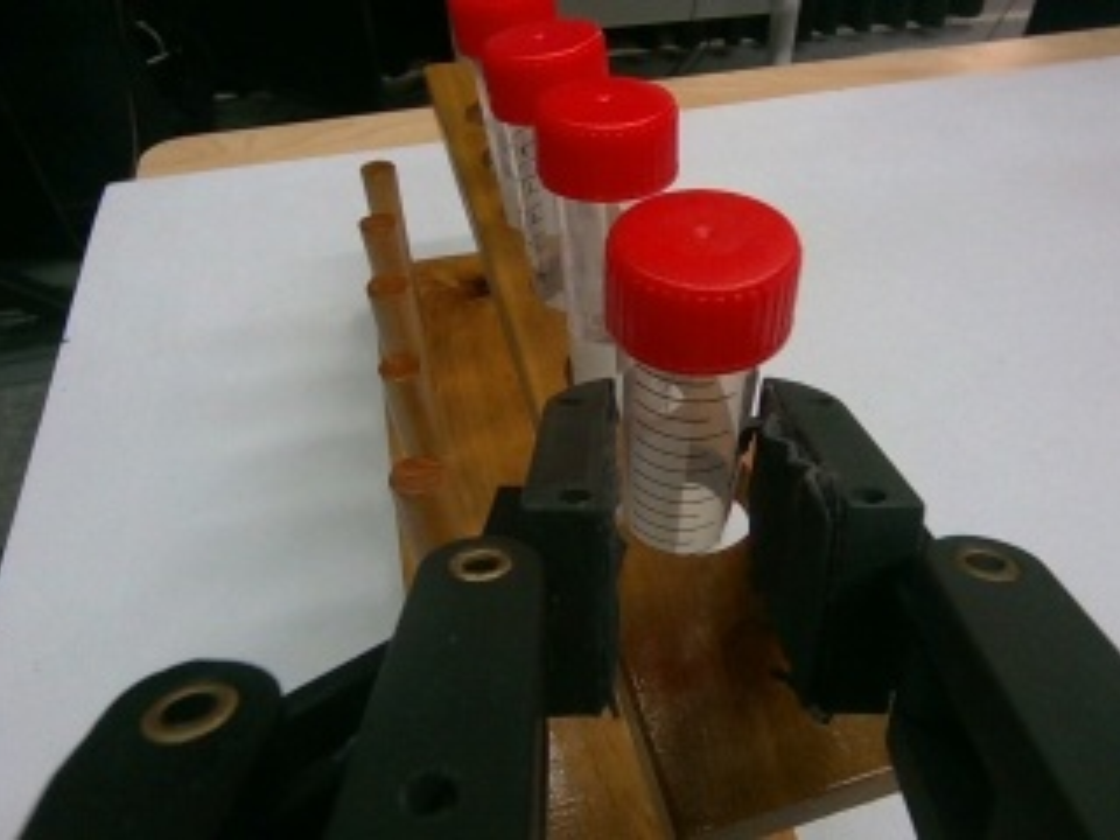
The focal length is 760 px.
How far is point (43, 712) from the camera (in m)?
0.177
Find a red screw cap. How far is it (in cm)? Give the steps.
Position in the image: (547, 54)
Edge pixels: (486, 83), (606, 57)
Apparent span = √((606 − 486)² + (83 − 57)²) = 123 px
Physical span ≈ 2.0 cm
Distance = focal length × physical span ÷ apparent span = 760 × 2.0 ÷ 123 = 12.4 cm
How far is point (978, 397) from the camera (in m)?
0.261
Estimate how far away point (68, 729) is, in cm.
17.4
